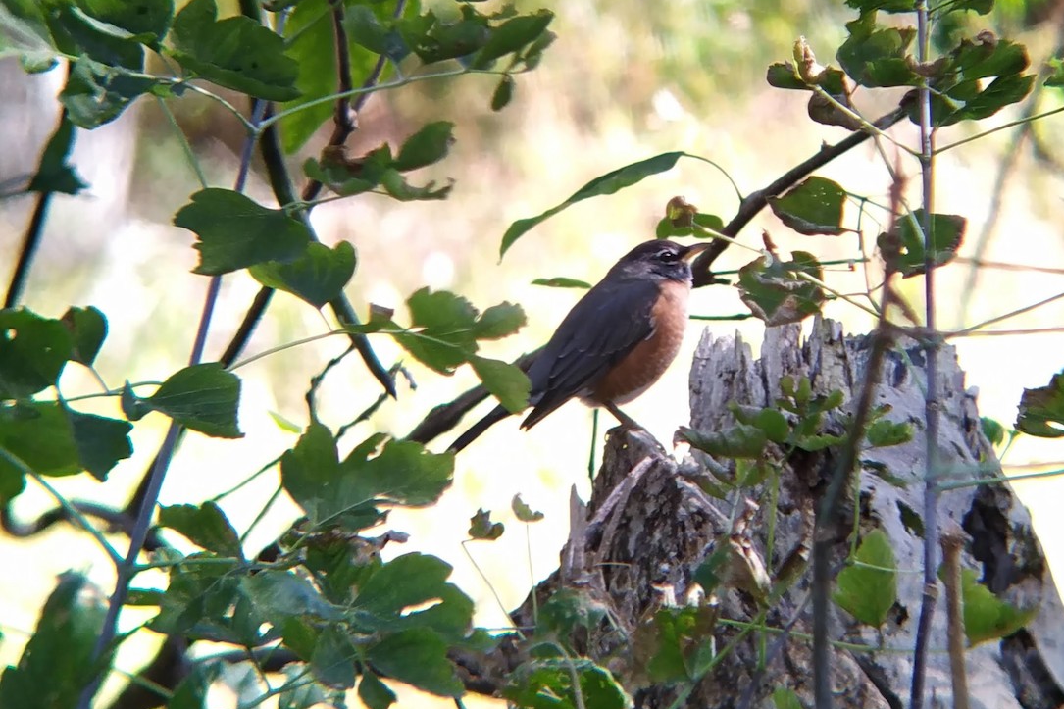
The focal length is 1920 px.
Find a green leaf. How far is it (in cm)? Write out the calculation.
Location: (595, 189)
Endpoints: (499, 246), (683, 152)
Size in pixels = √((683 − 499)² + (246 − 152)²) = 207 px
True size ≈ 12.0 cm
Distance = focal length × true size / size in pixels = 1920 × 12.0 / 207 = 111.3 cm
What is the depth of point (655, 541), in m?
1.375
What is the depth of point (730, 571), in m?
1.068
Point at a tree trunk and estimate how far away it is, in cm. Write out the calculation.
Location: (869, 665)
Endpoints: (567, 547), (1061, 613)
Size in pixels = √((1061 − 567)² + (613 − 547)²) = 498 px
True size ≈ 34.5 cm
Distance = focal length × true size / size in pixels = 1920 × 34.5 / 498 = 133.0 cm
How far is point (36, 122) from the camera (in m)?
1.404
